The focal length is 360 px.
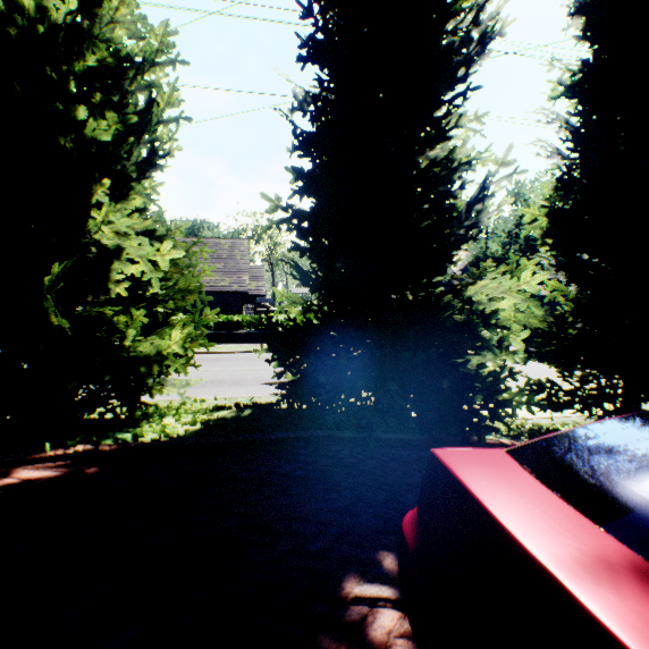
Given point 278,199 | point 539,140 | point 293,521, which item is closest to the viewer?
point 293,521

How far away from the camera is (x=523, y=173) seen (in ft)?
17.9

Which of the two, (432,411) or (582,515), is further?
(432,411)

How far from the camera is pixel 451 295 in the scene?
6.16 m

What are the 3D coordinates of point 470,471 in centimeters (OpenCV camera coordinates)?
(68, 69, 174)

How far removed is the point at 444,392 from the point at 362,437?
4.99 ft

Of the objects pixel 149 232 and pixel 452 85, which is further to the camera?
pixel 149 232

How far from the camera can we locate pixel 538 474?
174cm

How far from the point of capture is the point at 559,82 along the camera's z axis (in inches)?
327

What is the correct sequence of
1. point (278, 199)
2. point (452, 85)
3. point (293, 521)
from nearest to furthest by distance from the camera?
point (293, 521) → point (452, 85) → point (278, 199)

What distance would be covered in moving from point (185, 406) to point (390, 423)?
128 inches

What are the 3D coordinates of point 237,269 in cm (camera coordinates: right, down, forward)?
(-661, -417, 2727)

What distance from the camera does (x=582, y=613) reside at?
3.32ft

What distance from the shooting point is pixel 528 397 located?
5318 millimetres

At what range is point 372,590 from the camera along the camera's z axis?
98.2 inches

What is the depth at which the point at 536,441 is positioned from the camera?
2071mm

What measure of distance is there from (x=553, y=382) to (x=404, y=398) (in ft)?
13.3

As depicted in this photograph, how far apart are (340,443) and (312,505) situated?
169 centimetres

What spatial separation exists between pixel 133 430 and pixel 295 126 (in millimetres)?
5366

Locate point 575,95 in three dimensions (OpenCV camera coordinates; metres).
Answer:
(5.16, -4.70, 7.52)

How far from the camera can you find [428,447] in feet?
18.0

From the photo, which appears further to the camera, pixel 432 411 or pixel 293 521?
pixel 432 411

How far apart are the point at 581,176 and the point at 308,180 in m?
5.87
